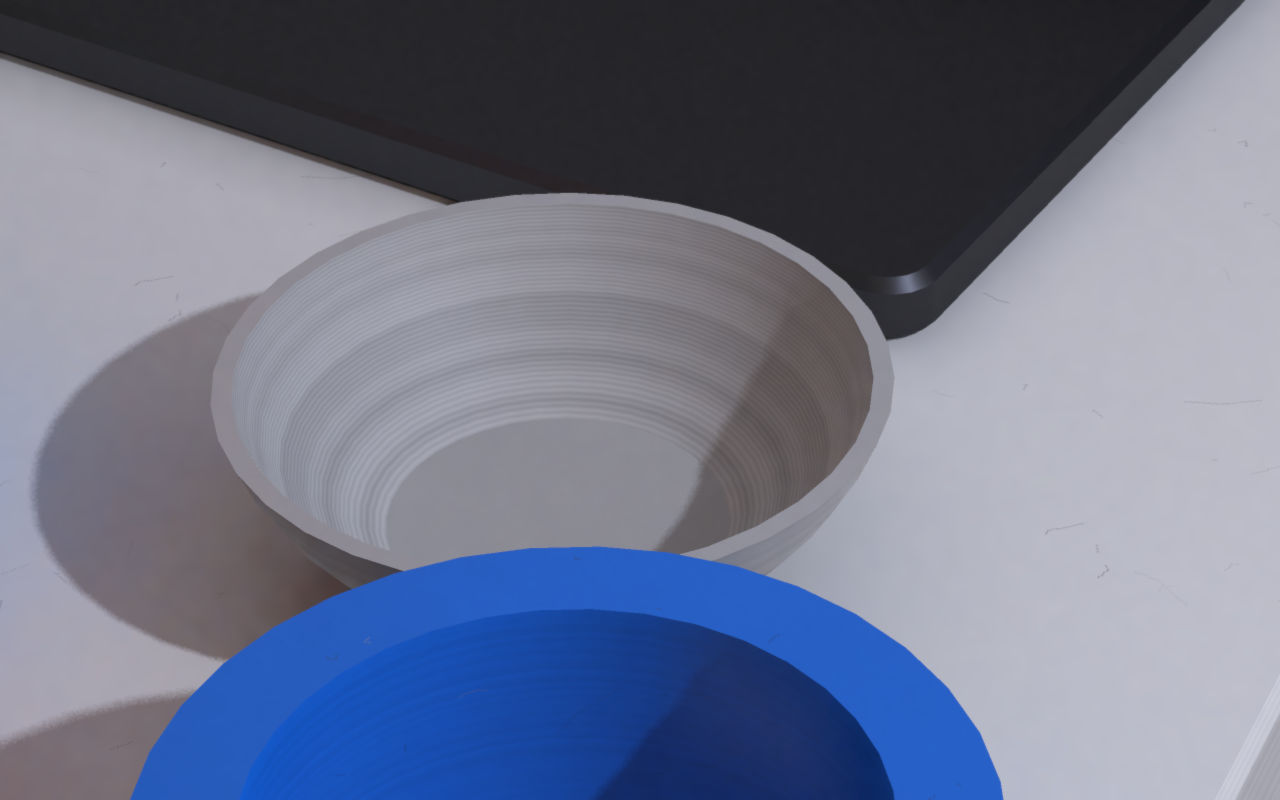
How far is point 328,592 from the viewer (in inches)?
20.10

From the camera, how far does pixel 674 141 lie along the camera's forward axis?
1.934ft

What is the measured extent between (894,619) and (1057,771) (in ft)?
0.13

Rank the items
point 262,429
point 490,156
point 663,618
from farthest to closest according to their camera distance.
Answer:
point 490,156, point 262,429, point 663,618

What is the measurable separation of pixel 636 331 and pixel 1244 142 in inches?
5.17

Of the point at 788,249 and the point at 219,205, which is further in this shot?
the point at 219,205

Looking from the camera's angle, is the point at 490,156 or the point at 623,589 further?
the point at 490,156

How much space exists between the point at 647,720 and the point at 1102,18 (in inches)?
8.94

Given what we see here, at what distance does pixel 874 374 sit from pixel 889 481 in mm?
34

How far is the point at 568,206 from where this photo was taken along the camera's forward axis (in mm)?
540

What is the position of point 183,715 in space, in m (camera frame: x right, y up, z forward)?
(-0.054, -0.038, 0.415)

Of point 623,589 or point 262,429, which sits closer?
point 623,589

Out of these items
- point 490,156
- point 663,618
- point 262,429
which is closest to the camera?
point 663,618

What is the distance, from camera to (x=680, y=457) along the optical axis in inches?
20.85

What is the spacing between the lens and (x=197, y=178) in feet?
1.98

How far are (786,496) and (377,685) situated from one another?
0.10 meters

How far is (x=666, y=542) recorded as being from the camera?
51.3cm

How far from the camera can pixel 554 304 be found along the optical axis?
542mm

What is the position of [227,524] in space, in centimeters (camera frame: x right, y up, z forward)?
(-6.2, -1.9, 52.4)

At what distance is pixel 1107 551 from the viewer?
1.692 feet

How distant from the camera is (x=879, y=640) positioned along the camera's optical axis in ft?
1.39

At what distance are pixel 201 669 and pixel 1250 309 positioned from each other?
184 mm

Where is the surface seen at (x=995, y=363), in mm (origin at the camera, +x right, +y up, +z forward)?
(57, 6, 556)
